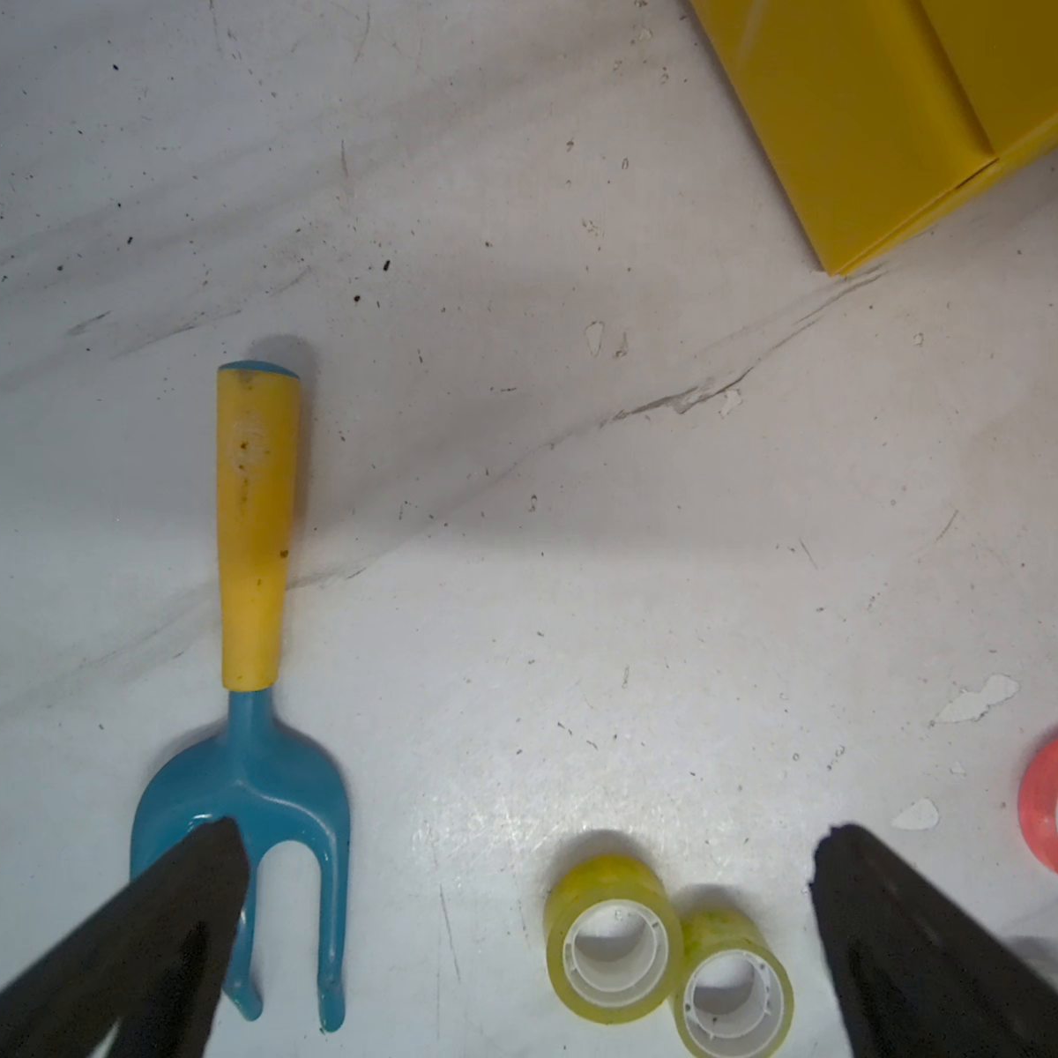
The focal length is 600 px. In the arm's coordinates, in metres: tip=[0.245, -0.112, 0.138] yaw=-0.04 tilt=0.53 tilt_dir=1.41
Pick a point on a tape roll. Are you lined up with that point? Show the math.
Tape roll: pixel (613, 923)
Spot straight below the gripper: (515, 687)
Gap right in the image ≈ 0.036 m
Gap up in the image ≈ -0.081 m
Image right, in the arm's axes = (cos(yaw), sin(yaw)) = (cos(-0.04), sin(-0.04)) = (0.999, -0.040)
Image up, in the arm's axes = (-sin(yaw), cos(yaw)) = (0.040, 0.999)
Move = gap right · image right + gap up · image up = 0.036 · (0.999, -0.040) + (-0.081) · (0.040, 0.999) = (0.033, -0.082) m
New position = tip + move = (0.245, -0.112) + (0.033, -0.082) = (0.278, -0.194) m
Distance to move = √(0.033² + (-0.082)²) = 0.088 m
Lined up (within 0.02 m)? 0.088 ≥ 0.02, so no
